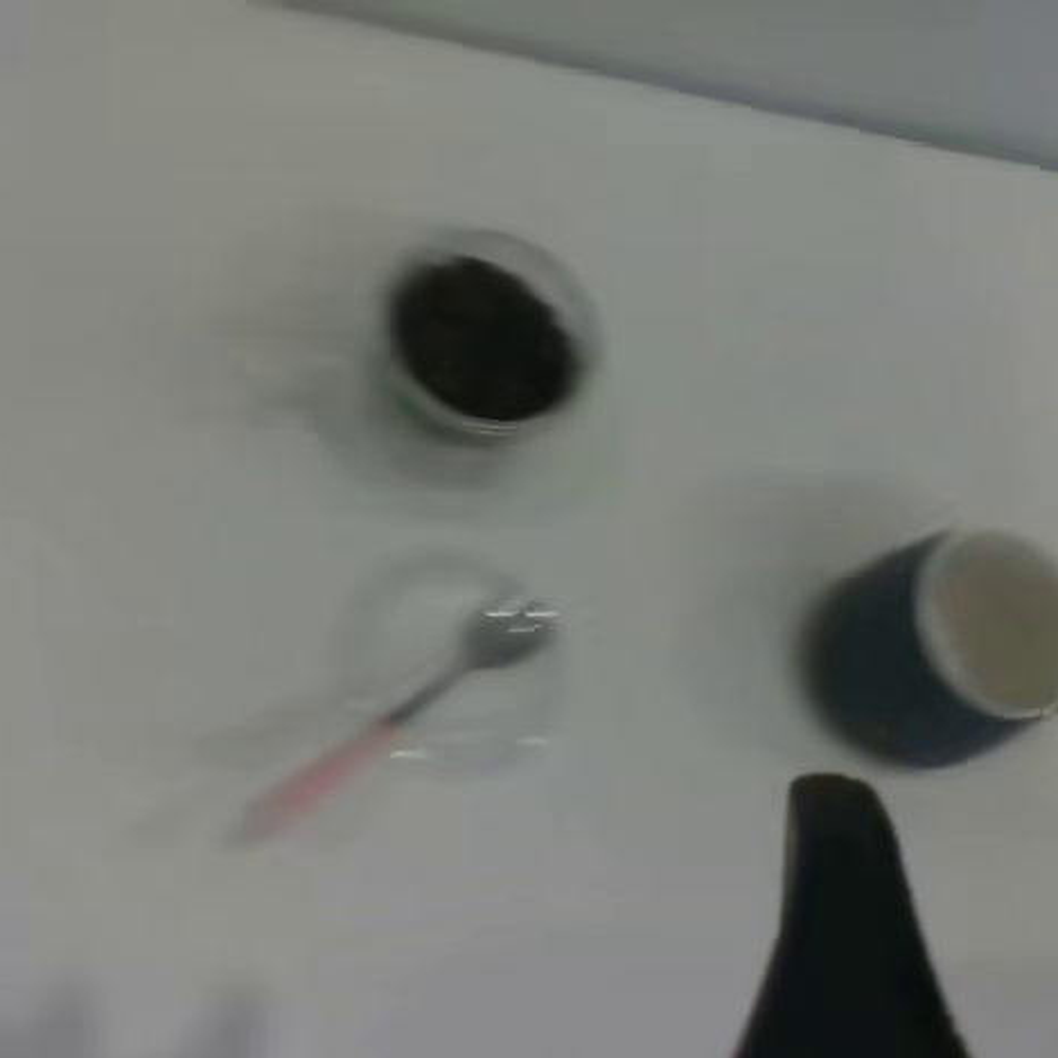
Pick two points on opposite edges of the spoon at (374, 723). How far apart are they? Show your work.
Real span ≈ 14.4 cm
Endpoints: (244, 815), (543, 605)
Span in pixels = sqrt((543 - 244)^2 + (815 - 605)^2) = 365 px
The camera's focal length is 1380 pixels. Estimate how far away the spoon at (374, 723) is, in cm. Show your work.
Depth = focal length * real span / span in pixels = 1380 * 14.4 / 365 = 54.4 cm
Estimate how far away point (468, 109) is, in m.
0.653
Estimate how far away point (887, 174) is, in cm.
73.2
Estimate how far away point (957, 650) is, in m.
0.528
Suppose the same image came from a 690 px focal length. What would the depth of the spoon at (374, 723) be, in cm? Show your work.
Depth = focal length * real span / span in pixels = 690 * 14.4 / 365 = 27.2 cm
